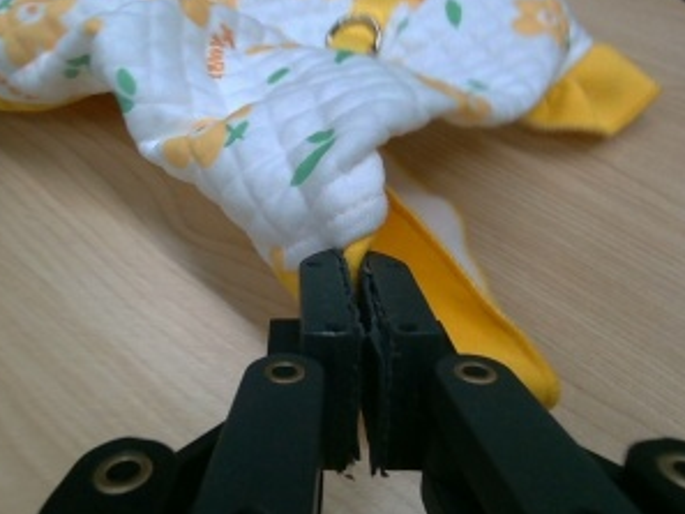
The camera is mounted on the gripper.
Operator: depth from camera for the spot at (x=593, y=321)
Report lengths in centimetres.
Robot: 16.4 centimetres from the camera.
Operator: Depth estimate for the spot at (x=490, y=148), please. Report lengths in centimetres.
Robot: 20.7 centimetres, roughly.
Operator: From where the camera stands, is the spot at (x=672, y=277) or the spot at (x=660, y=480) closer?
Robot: The nearer one is the spot at (x=660, y=480).
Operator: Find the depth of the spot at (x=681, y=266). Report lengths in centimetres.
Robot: 17.8 centimetres, roughly.
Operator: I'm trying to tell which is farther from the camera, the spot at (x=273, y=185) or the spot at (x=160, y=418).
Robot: The spot at (x=160, y=418) sits farther back.
